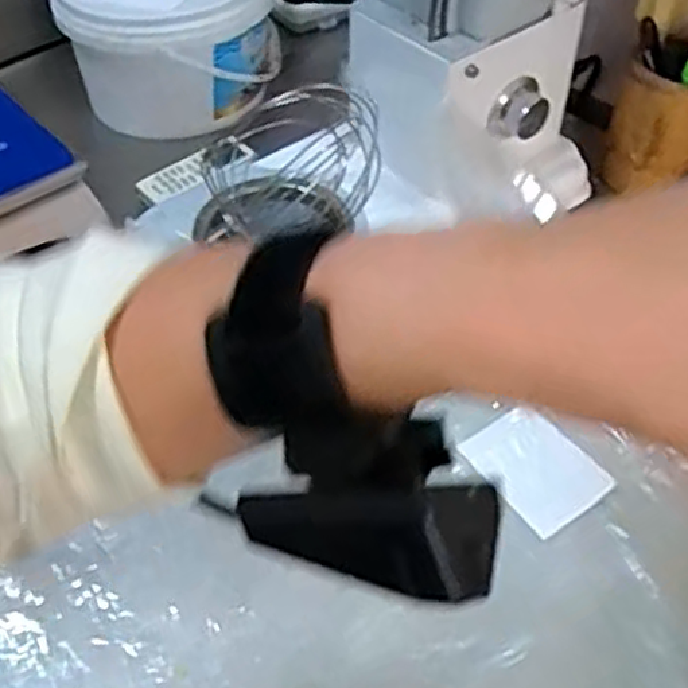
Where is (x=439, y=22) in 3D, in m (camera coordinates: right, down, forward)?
(0.076, -0.257, 0.696)

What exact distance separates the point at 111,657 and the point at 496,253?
1.510ft

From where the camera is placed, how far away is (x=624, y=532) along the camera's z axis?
636 mm

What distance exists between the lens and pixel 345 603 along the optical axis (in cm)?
59.0

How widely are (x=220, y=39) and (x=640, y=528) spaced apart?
570 mm

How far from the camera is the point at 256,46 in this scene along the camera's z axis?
89.7 centimetres

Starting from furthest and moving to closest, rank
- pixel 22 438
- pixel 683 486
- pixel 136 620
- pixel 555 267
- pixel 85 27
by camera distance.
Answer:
pixel 85 27, pixel 683 486, pixel 136 620, pixel 22 438, pixel 555 267

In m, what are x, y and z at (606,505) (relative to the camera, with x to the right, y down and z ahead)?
(0.177, 0.108, 0.646)

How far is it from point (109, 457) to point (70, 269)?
5.4 centimetres

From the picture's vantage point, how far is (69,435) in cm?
24.0

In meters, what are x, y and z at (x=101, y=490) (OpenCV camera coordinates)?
(-0.071, 0.042, 0.258)

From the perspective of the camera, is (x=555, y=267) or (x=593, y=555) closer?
(x=555, y=267)

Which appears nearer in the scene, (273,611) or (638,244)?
(638,244)

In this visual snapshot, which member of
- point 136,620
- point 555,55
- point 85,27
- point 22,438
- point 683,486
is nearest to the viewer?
point 22,438

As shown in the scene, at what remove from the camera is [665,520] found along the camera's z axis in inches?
25.26

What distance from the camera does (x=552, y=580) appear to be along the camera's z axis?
0.616 meters

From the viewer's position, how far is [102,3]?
824 millimetres

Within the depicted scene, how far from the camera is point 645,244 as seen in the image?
0.205 m

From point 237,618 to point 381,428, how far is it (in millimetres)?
397

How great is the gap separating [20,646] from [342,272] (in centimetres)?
46.2

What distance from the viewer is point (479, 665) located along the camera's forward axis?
573mm

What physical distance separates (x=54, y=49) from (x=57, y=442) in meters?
0.932

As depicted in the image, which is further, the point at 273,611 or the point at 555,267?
the point at 273,611
